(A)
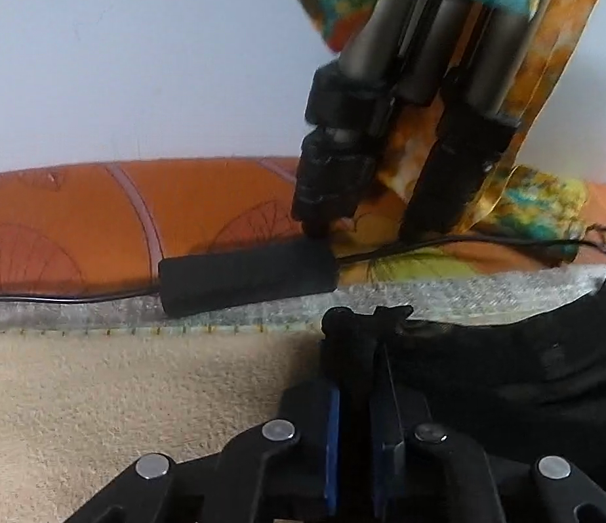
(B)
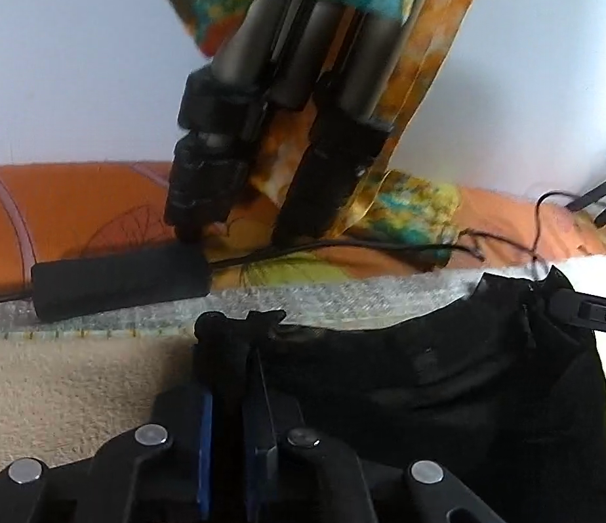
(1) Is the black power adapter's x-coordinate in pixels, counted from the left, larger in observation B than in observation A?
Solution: no
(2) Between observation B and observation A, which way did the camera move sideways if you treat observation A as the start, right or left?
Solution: right
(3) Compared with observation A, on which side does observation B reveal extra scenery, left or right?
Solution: right
